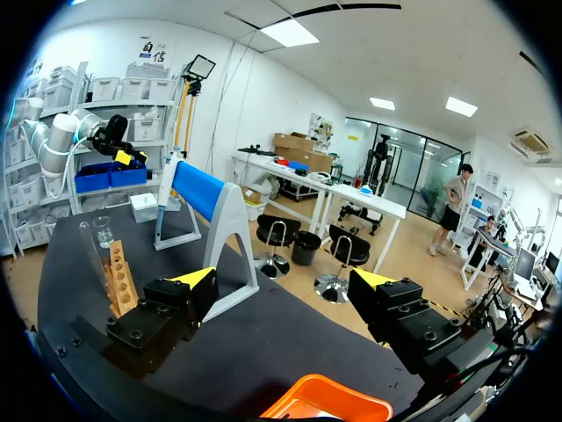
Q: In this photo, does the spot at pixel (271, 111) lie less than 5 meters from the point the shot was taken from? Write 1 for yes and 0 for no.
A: 1
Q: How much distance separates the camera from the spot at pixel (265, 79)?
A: Around 2.72 meters.
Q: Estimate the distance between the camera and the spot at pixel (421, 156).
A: Around 4.13 meters.
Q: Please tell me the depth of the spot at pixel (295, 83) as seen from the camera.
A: Around 3.29 meters.
